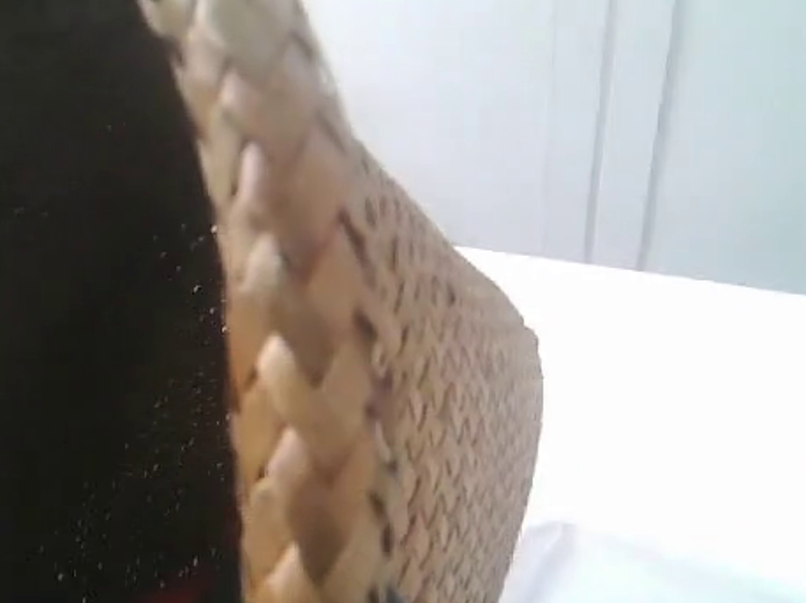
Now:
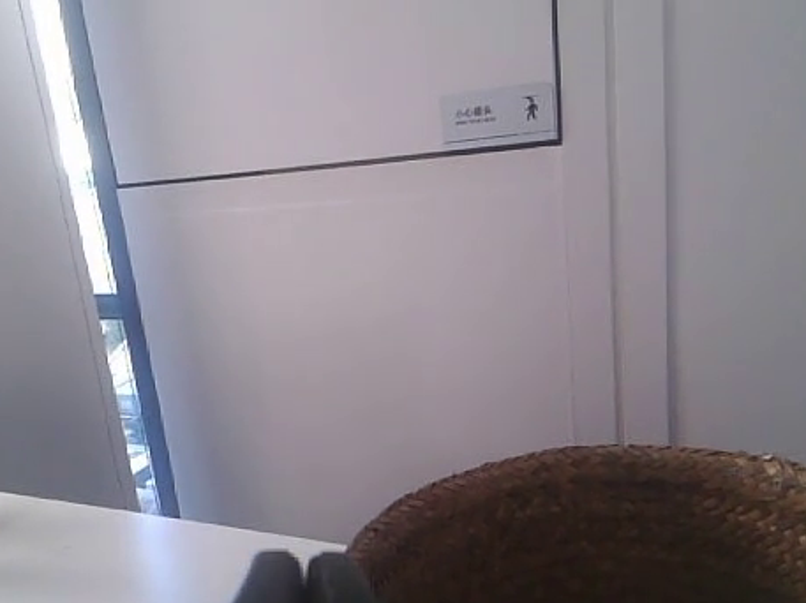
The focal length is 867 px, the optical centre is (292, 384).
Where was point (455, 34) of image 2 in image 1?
out of view
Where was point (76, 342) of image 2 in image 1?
out of view
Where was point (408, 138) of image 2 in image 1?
out of view
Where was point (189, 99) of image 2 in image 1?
out of view
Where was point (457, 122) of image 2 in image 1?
out of view
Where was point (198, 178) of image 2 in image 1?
out of view
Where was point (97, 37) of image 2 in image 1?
out of view
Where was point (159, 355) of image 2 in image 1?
out of view
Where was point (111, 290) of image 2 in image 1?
out of view
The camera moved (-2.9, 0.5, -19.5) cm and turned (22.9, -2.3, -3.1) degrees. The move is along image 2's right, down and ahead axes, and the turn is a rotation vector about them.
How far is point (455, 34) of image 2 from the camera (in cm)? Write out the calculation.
In image 1: out of view, so can't triangulate
Depth by eye ≈ 113.2 cm
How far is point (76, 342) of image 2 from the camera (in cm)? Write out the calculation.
In image 1: out of view, so can't triangulate
Depth by eye ≈ 155.8 cm
